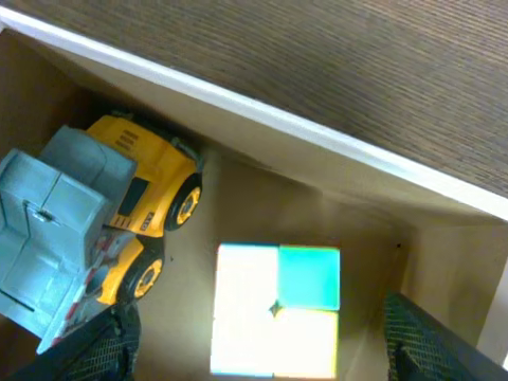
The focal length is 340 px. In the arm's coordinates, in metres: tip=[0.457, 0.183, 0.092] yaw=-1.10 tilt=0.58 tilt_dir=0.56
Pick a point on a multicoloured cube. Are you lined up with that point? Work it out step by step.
Multicoloured cube: at (277, 285)
Spot straight below the gripper: (258, 292)
Gap right in the image ≈ 0.008 m
Gap up in the image ≈ 0.003 m
Image right, in the arm's axes = (cos(yaw), sin(yaw)) = (cos(-1.10), sin(-1.10)) = (0.454, -0.891)
Image up, in the arm's axes = (-sin(yaw), cos(yaw)) = (0.891, 0.454)
Move = gap right × image right + gap up × image up = 0.008 × (0.454, -0.891) + 0.003 × (0.891, 0.454) = (0.006, -0.006) m
New position = tip + move = (0.457, 0.183) + (0.006, -0.006) = (0.463, 0.177) m
Length of the move = √(0.006² + (-0.006)²) = 0.008 m
Lined up (within 0.02 m)? 0.008 < 0.02, so yes
